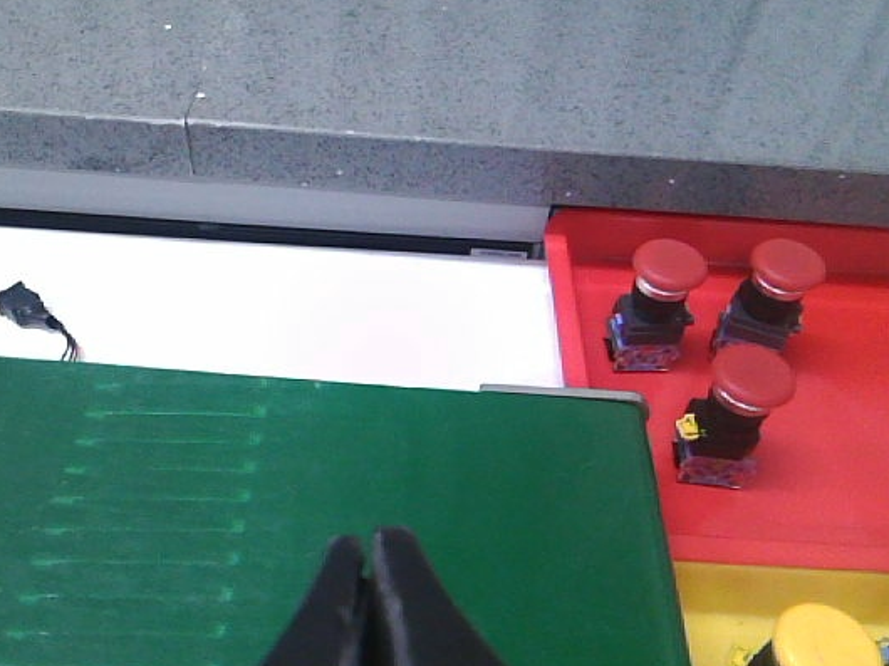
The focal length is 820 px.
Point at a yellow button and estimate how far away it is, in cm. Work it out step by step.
Position in the image: (827, 658)
Endpoints: (774, 655), (879, 655)
Apparent span = 879 − 774 = 105 px
Physical span ≈ 3.8 cm
Depth = focal length × physical span / apparent span = 820 × 3.8 / 105 = 29.7 cm
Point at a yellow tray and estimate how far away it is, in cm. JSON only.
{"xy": [733, 604], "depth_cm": 38.7}
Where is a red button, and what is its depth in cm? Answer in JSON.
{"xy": [753, 374], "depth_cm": 39.0}
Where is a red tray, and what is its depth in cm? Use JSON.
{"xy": [824, 500], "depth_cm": 43.4}
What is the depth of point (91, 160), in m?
0.50
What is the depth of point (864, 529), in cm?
42.3
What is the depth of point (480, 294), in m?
0.53
